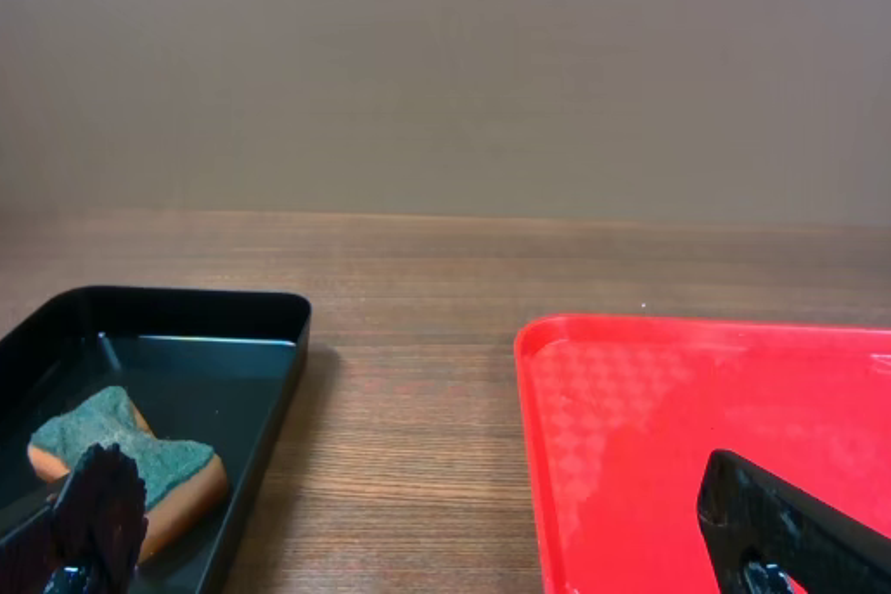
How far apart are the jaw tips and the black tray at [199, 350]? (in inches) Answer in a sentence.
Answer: The gap is 13.3 inches.
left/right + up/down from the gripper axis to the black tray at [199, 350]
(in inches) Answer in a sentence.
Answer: It's 6.2 inches to the left and 5.7 inches down.
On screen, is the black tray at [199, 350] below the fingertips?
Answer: No.
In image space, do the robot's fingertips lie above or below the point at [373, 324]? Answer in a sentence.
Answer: In the camera image, the robot's fingertips are below the point at [373, 324].
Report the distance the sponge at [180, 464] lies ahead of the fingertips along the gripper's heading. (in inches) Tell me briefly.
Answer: Roughly 5.2 inches ahead of the tips.
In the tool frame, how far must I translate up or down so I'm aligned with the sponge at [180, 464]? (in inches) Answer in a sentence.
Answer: The up/down move of the end effector in its own frame that lines it up with the sponge at [180, 464] is 4.9 inches down.
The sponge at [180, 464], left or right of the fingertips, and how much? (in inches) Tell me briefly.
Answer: About 4.5 inches to the left, I think.
